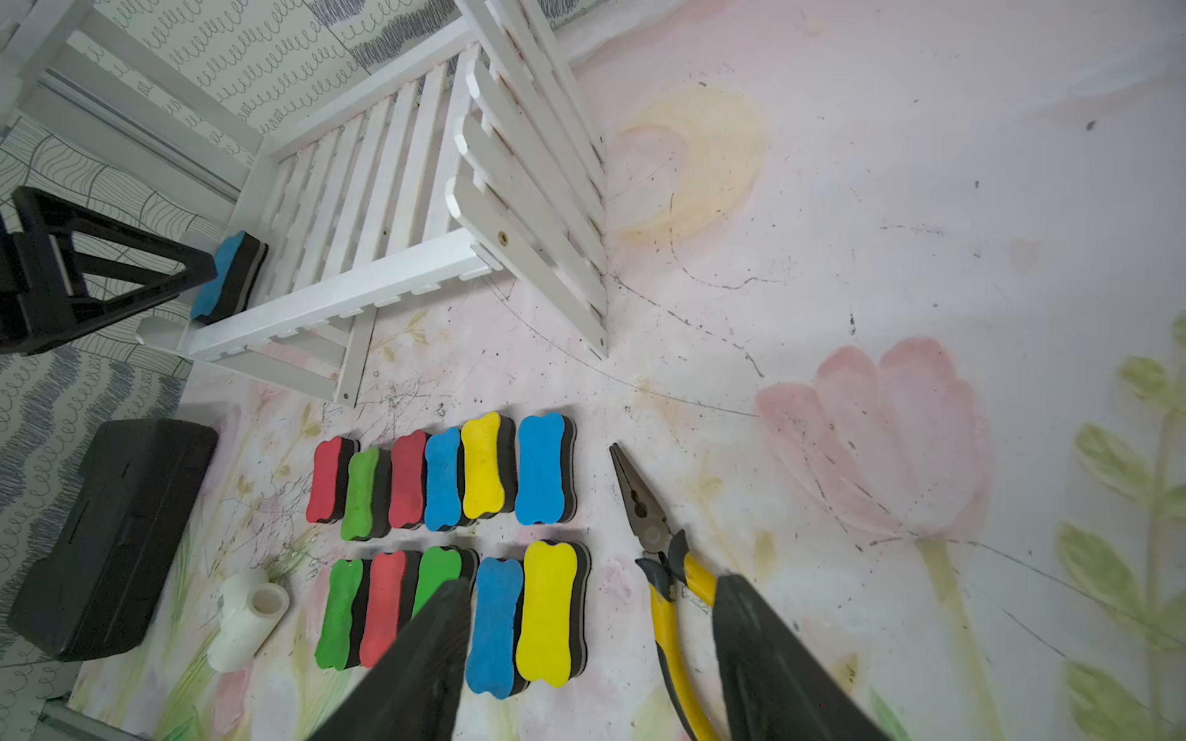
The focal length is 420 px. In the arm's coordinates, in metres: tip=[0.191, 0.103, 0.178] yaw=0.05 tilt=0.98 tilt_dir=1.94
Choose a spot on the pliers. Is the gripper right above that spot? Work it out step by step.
Pliers: at (669, 562)
Going straight down, the gripper lands at: (718, 586)
Error right in the image ≈ -0.023 m
Error up in the image ≈ 0.012 m
Image right, in the arm's axes = (cos(yaw), sin(yaw)) = (cos(0.05), sin(0.05)) = (0.999, 0.050)
Image up, in the arm's axes = (-sin(yaw), cos(yaw)) = (-0.050, 0.999)
Move = error right × image right + error up × image up = -0.023 × (0.999, 0.050) + 0.012 × (-0.050, 0.999) = (-0.024, 0.011) m
Goal = tip + move = (0.191, 0.103) + (-0.024, 0.011) = (0.167, 0.114) m
Distance to move = √((-0.024)² + 0.011²) = 0.026 m
Lined up (within 0.02 m)? 0.026 ≥ 0.02, so no
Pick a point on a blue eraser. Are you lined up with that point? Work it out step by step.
Blue eraser: at (492, 675)
Going straight down, the gripper lands at: (718, 586)
Error right in the image ≈ -0.139 m
Error up in the image ≈ -0.047 m
Image right, in the arm's axes = (cos(yaw), sin(yaw)) = (cos(0.05), sin(0.05)) = (0.999, 0.050)
Image up, in the arm's axes = (-sin(yaw), cos(yaw)) = (-0.050, 0.999)
Move = error right × image right + error up × image up = -0.139 × (0.999, 0.050) + (-0.047) × (-0.050, 0.999) = (-0.137, -0.054) m
Goal = tip + move = (0.191, 0.103) + (-0.137, -0.054) = (0.054, 0.049) m
Distance to move = √((-0.137)² + (-0.054)²) = 0.147 m
Lined up (within 0.02 m)? 0.147 ≥ 0.02, so no
